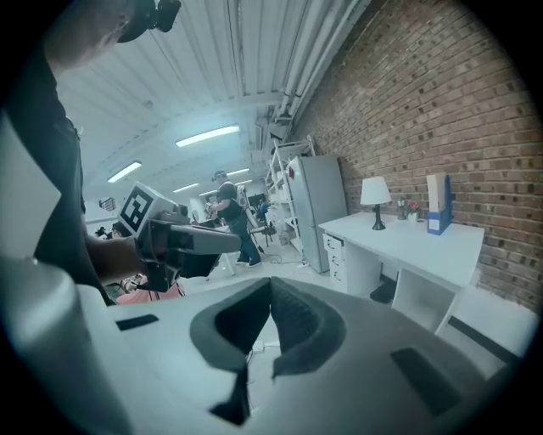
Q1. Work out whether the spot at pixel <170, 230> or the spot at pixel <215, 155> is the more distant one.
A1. the spot at pixel <215, 155>

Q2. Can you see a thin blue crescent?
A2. no

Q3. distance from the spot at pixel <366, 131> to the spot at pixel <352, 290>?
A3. 1.53 m

